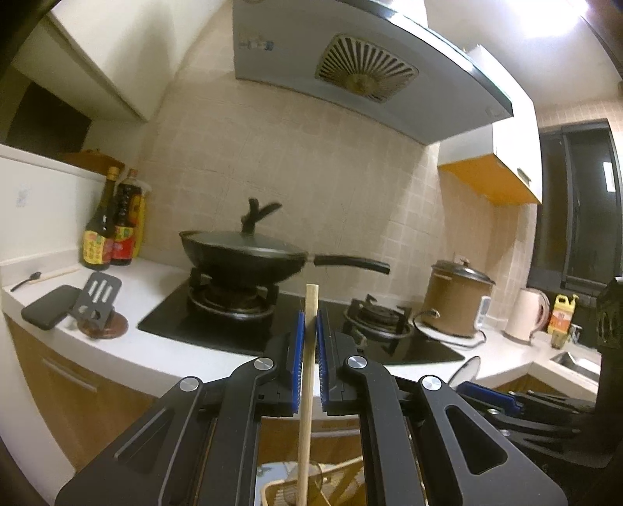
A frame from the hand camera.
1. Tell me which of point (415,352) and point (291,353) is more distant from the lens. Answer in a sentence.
Point (415,352) is further away.
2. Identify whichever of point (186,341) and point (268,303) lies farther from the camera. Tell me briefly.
Probably point (268,303).
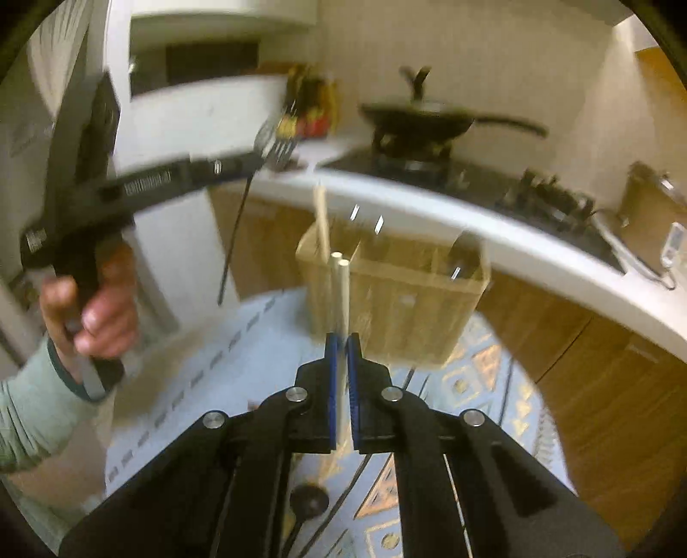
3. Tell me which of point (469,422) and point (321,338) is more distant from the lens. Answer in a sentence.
Point (321,338) is further away.
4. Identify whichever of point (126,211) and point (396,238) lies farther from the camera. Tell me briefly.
Probably point (396,238).
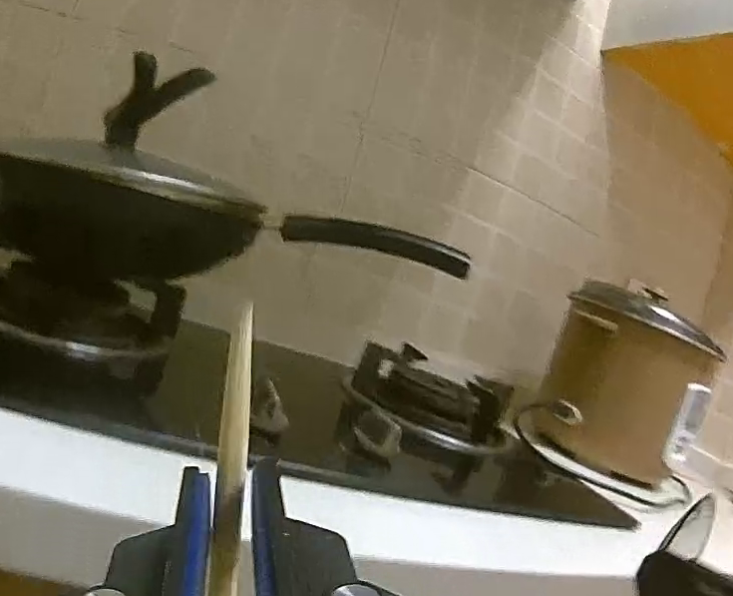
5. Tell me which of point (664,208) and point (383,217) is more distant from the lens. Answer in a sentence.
Point (664,208) is further away.
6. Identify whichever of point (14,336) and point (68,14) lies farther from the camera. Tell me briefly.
Probably point (68,14).
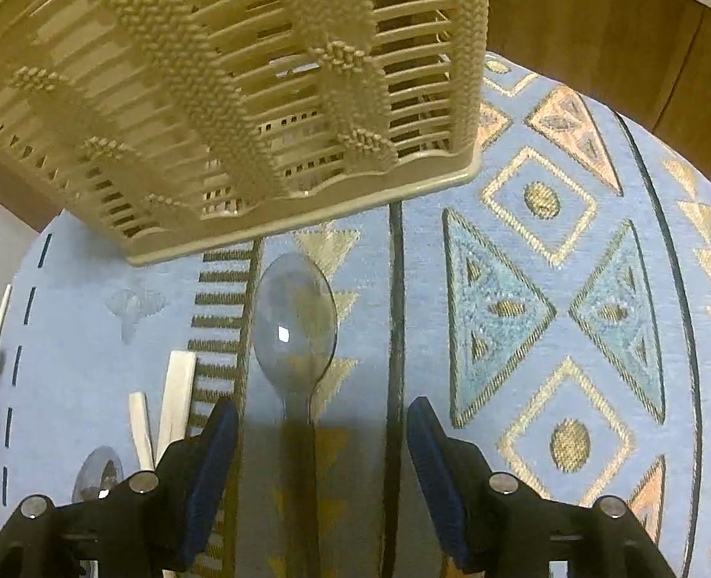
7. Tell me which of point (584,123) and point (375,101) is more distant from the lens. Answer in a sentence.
Point (584,123) is further away.
